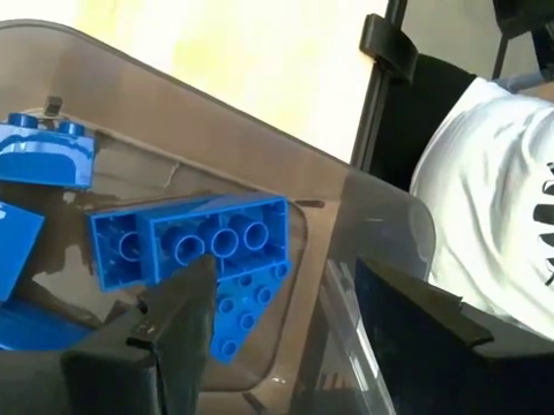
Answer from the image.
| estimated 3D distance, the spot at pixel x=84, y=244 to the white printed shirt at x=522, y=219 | 576 mm |
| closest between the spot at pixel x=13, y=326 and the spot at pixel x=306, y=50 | the spot at pixel x=13, y=326 |
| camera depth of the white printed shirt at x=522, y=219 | 548 mm |
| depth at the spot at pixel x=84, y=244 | 168 mm |
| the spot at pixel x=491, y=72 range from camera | 1831 mm |
